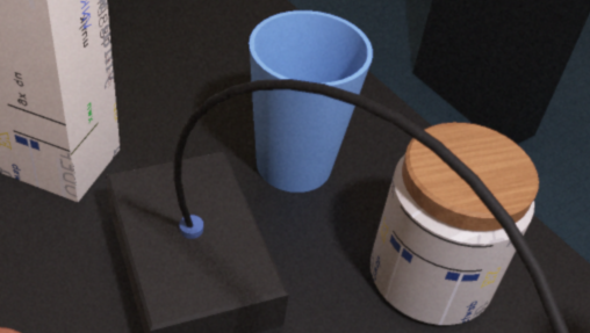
The spot at pixel <535, 251> is at a depth of 539 mm.
The cup at pixel <301, 118> is at a depth of 490 mm.
The spot at pixel <278, 222> is at a depth of 532 mm.
The spot at pixel <210, 193> is at a depth of 495 mm.
The spot at pixel <41, 24> is at a depth of 418 mm.
